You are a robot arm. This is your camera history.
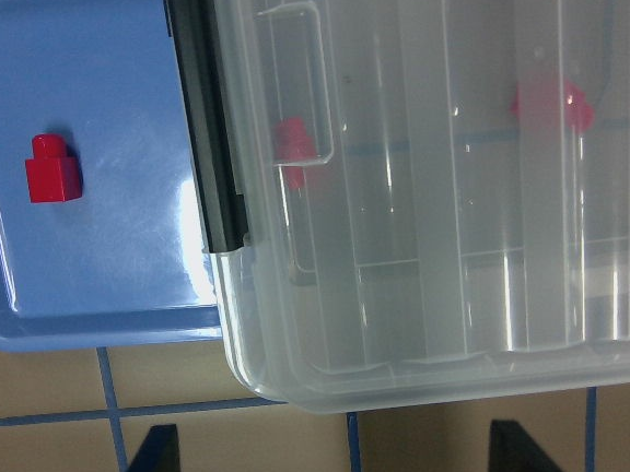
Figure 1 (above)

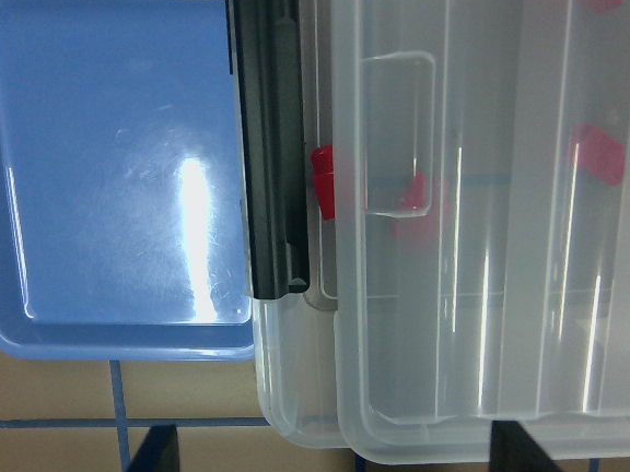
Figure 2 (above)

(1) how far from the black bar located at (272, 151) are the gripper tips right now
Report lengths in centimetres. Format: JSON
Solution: {"answer_cm": 15.5}
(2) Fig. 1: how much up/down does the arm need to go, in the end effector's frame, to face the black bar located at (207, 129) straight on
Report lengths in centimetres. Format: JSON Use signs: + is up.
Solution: {"up_cm": 11.1}
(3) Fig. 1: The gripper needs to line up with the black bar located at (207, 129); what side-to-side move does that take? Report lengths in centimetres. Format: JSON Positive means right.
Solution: {"right_cm": -6.0}
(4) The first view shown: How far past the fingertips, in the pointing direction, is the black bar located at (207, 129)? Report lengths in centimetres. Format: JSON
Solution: {"answer_cm": 13.5}
